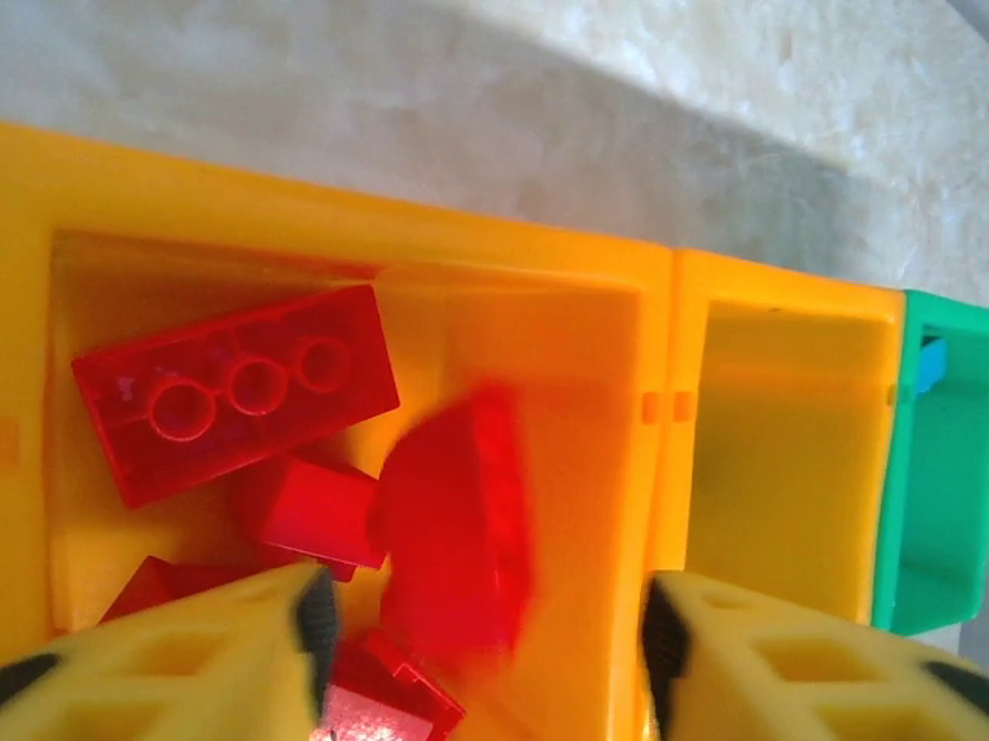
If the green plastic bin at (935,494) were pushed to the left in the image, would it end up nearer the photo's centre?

Yes

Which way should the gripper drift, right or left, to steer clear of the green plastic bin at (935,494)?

Left

